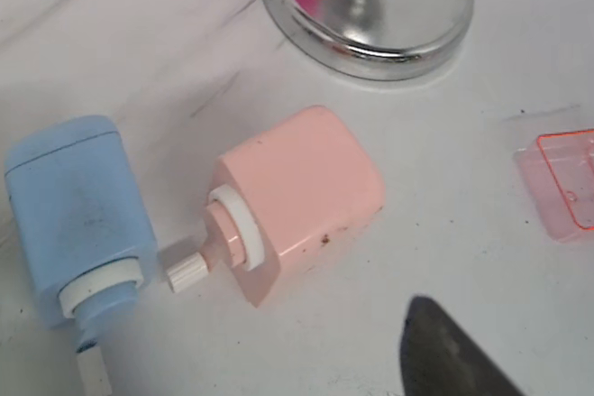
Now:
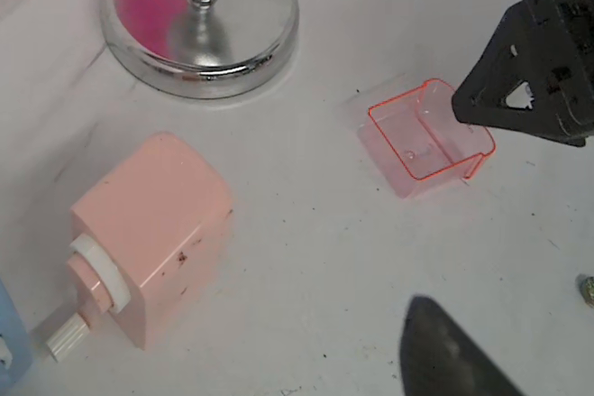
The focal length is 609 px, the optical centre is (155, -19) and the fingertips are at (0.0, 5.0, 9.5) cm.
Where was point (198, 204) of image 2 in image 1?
[350, 191]
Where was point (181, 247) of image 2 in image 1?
[326, 229]
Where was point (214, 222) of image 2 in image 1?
[363, 213]
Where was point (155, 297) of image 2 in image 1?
[289, 268]
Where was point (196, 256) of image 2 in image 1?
[337, 241]
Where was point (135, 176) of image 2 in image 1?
[289, 144]
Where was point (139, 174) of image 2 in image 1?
[293, 143]
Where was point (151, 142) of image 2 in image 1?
[309, 113]
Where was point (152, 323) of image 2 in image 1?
[275, 289]
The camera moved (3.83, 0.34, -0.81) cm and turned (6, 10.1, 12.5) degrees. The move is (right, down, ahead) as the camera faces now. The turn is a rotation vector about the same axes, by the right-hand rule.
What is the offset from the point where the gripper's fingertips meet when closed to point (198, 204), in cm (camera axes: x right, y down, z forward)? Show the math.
In image 1: (350, 191)
Lens distortion: small
With the camera's turn undone = (350, 191) rotated by (-6, -10.1, -12.5) degrees = (289, 217)
Parallax in x = 289 - 198 = 91 px
Pixels from centre = 289 - 155 = 134 px
Depth = (focal length × move right - pixels from centre × move ahead) / parallax = (609 × 3.83 - 134 × (-0.81)) / 91 = (2332.47 - (-108.54)) / 91 = 2441.01 / 91 = 26.8 cm
Right of the camera ≈ 1.9 cm
Down from the camera ≈ 9.2 cm
From the fingertips = (right, down, depth) - fingertips = (1.9, 9.2, 26.8) - (0.0, 5.0, 9.5) = (1.9, 4.2, 17.3) cm
Between the fingers? no
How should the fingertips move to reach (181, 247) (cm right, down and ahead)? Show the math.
In image 1: (326, 229)
Lens distortion: small
With the camera's turn undone = (326, 229) rotated by (-6, -10.1, -12.5) degrees = (276, 262)
Parallax in x = 276 - 181 = 95 px
Pixels from centre = 276 - 155 = 121 px
Depth = (focal length × move right - pixels from centre × move ahead) / parallax = (609 × 3.83 - 121 × (-0.81)) / 95 = (2332.47 - (-98.01)) / 95 = 2430.48 / 95 = 25.6 cm
Right of the camera ≈ 1.1 cm
Down from the camera ≈ 10.5 cm
From the fingertips = (right, down, depth) - fingertips = (1.1, 10.5, 25.6) - (0.0, 5.0, 9.5) = (1.1, 5.5, 16.1) cm
Between the fingers? no
